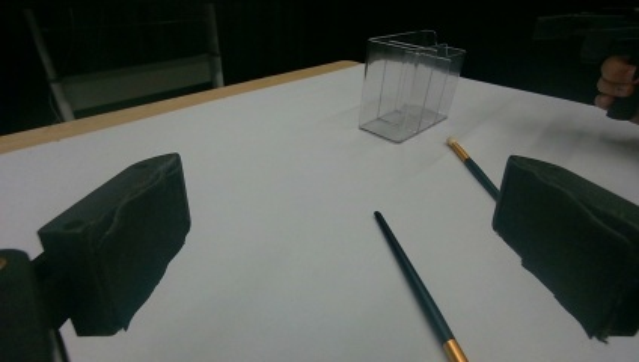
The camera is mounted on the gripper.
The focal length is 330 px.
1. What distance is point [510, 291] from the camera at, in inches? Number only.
7.9
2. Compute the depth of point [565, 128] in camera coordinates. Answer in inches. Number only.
17.0
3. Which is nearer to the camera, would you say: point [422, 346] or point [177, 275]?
point [422, 346]
